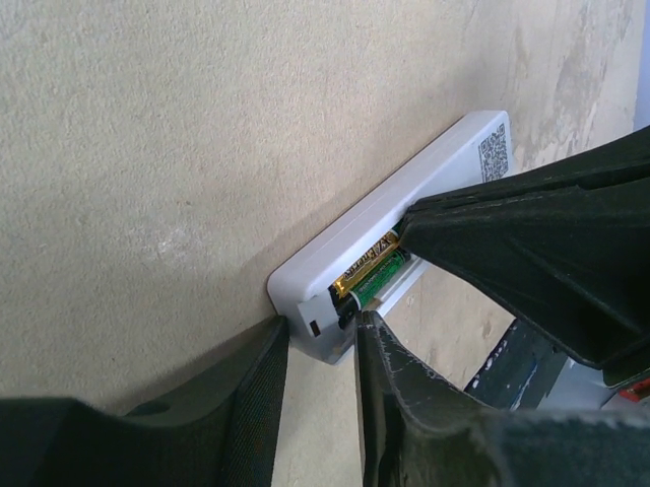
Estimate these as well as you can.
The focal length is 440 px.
Looking at this photo, what's the depth of the spot at (548, 81)? Answer: 30.1 centimetres
Looking at this photo, what's the depth of the spot at (604, 363)? Answer: 13.8 centimetres
Looking at this photo, what's the depth of the spot at (77, 79)? Answer: 9.8 centimetres
Looking at this photo, what's the depth of the spot at (235, 218)? Answer: 13.3 centimetres
Looking at this photo, what's the depth of the spot at (559, 292)? Answer: 14.3 centimetres
Looking at this photo, what's the depth of the spot at (473, 366)? Answer: 28.4 centimetres
In this image, is the spot at (572, 223) over 5.2 centimetres away from the camera? Answer: yes
